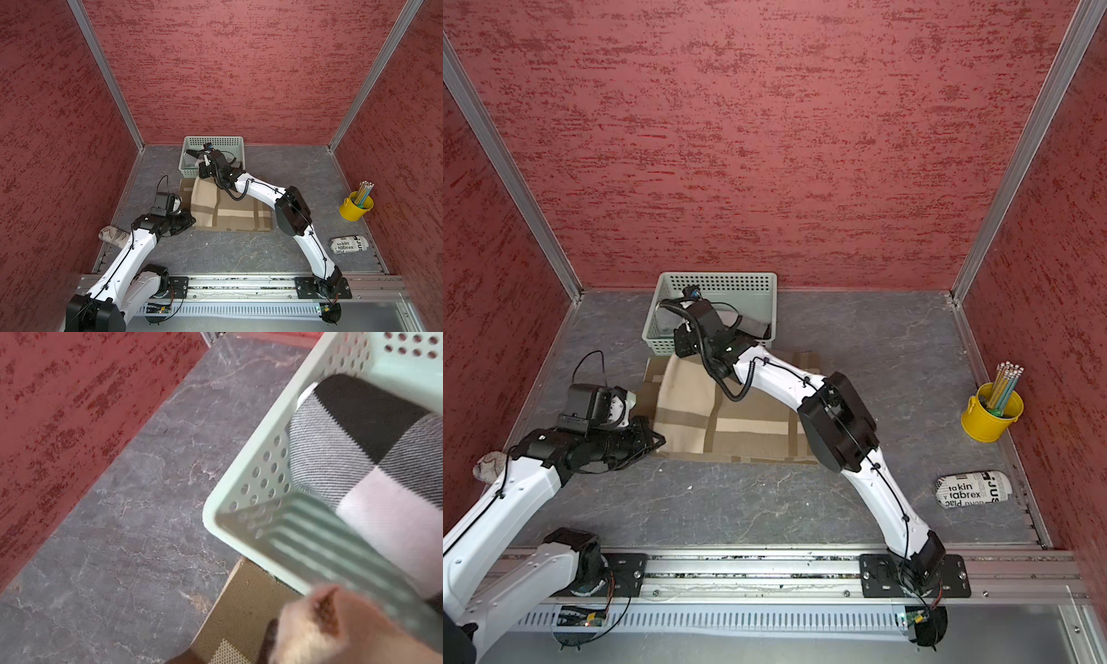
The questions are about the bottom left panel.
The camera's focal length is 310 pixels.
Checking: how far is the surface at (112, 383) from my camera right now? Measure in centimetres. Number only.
48.8
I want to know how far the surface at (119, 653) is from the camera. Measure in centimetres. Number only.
31.3
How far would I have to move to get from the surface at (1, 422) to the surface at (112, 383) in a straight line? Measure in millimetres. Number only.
139
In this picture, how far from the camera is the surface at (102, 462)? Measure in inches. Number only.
20.6
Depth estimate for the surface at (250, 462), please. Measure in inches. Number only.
9.4
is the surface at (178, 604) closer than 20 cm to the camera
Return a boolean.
False
